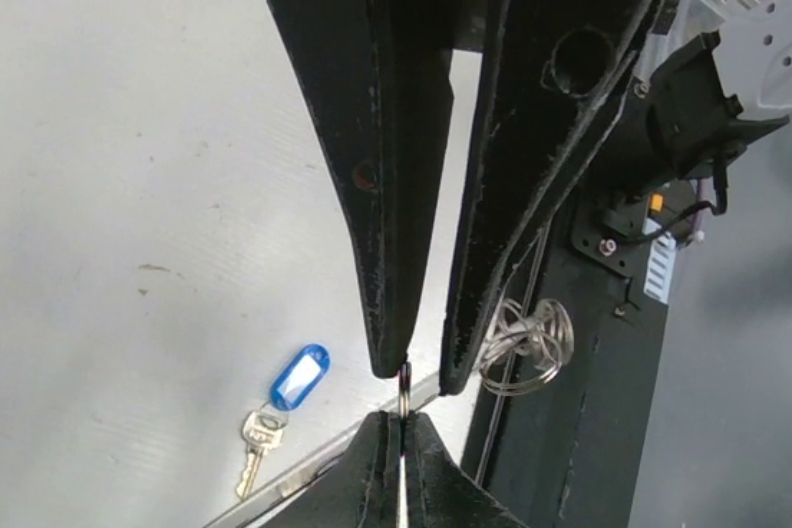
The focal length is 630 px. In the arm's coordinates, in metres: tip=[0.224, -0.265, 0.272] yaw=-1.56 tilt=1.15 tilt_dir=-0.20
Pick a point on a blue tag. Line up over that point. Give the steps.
Blue tag: at (306, 369)
Going straight down, the gripper lands at: (234, 465)
Error right in the image ≈ 0.040 m
Error up in the image ≈ 0.061 m
Image right, in the arm's axes = (cos(yaw), sin(yaw)) = (cos(-1.56), sin(-1.56)) = (0.011, -1.000)
Image up, in the arm's axes = (-sin(yaw), cos(yaw)) = (1.000, 0.011)
Move = error right * image right + error up * image up = 0.040 * (0.011, -1.000) + 0.061 * (1.000, 0.011) = (0.061, -0.039) m
New position = tip + move = (0.224, -0.265) + (0.061, -0.039) = (0.285, -0.304) m
Distance to move = sqrt(0.061^2 + (-0.039)^2) = 0.072 m
Already lined up (within 0.02 m)? 0.072 >= 0.02, so no
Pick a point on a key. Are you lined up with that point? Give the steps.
Key: at (264, 422)
Going straight down, the gripper lands at: (234, 465)
Error right in the image ≈ 0.016 m
Error up in the image ≈ 0.027 m
Image right, in the arm's axes = (cos(yaw), sin(yaw)) = (cos(-1.56), sin(-1.56)) = (0.011, -1.000)
Image up, in the arm's axes = (-sin(yaw), cos(yaw)) = (1.000, 0.011)
Move = error right * image right + error up * image up = 0.016 * (0.011, -1.000) + 0.027 * (1.000, 0.011) = (0.027, -0.016) m
New position = tip + move = (0.224, -0.265) + (0.027, -0.016) = (0.251, -0.281) m
Distance to move = sqrt(0.027^2 + (-0.016)^2) = 0.031 m
Lined up (within 0.02 m)? 0.031 >= 0.02, so no
